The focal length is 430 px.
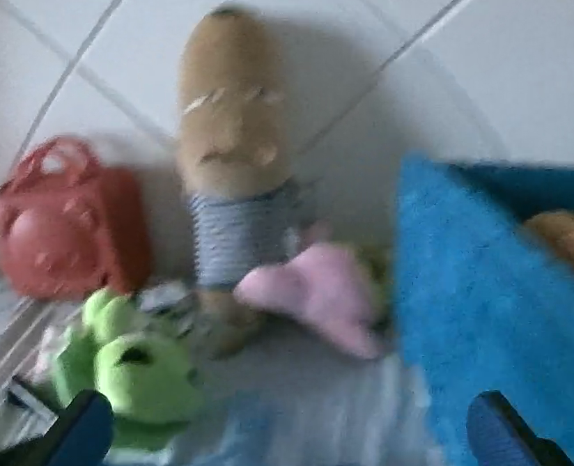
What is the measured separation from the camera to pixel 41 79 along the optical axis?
68.7cm

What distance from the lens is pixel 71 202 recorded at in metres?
0.638

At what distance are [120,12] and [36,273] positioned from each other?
0.485 meters

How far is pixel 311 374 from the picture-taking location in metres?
0.567

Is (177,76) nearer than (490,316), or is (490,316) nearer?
(490,316)

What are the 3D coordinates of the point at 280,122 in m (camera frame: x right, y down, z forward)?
(-0.009, -0.155, 0.590)

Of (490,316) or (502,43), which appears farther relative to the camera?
(502,43)

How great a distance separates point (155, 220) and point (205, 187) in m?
0.248

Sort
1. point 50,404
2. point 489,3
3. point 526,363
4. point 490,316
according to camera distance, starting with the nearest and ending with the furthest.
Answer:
point 526,363, point 490,316, point 50,404, point 489,3

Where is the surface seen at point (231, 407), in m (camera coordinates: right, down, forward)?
(-0.071, 0.222, 0.513)

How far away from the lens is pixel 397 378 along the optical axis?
1.803 feet

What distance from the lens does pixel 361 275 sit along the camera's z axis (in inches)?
24.12

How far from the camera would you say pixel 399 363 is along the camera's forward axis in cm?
57.7

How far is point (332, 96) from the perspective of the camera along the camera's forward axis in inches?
27.35

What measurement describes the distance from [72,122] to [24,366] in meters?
0.447

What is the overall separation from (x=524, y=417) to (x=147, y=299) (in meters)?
0.614

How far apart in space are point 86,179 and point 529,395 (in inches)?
26.62

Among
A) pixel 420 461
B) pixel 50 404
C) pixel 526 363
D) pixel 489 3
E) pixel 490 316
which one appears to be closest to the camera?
pixel 526 363

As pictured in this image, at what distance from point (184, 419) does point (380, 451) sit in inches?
9.26

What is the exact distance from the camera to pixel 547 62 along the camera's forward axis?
2.082ft

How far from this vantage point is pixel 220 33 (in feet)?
1.796

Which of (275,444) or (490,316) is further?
(275,444)

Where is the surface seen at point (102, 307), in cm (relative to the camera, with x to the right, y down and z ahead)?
(-23.4, 9.1, 50.5)
